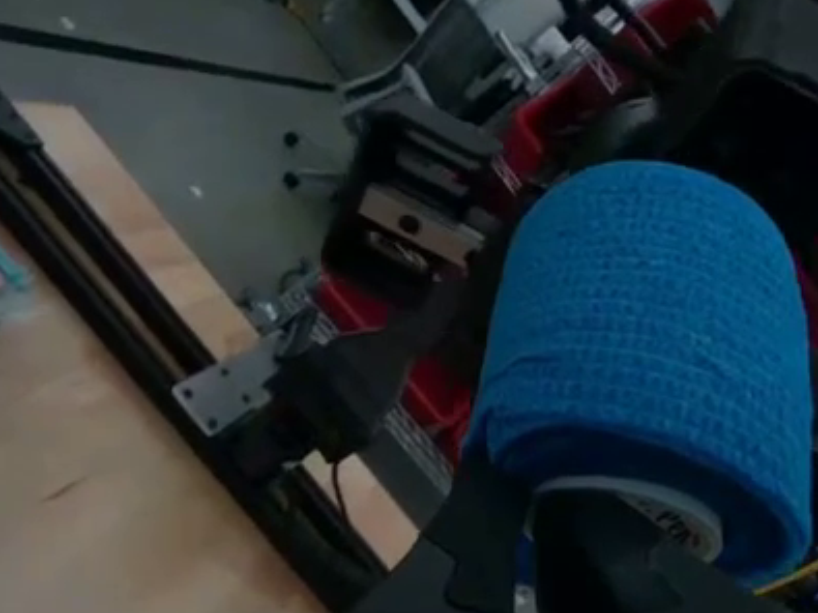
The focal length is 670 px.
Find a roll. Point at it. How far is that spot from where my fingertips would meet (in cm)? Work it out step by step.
Where the fingertips would meet: pixel (519, 479), depth ≈ 11.0 cm
Roll: pixel (651, 336), depth ≈ 9.1 cm
Forward = object depth - fingertip depth = 9.1 - 11.0 = -1.9 cm
Right of the fingertips ≈ 1.6 cm
Down from the fingertips ≈ -2.3 cm
Total distance = √(forward² + right² + down²) = √((-1.9)² + 1.6² + (-2.3)²) = 3.4 cm
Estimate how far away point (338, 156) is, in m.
3.719
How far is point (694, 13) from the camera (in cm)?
173.0
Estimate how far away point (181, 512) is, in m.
0.499
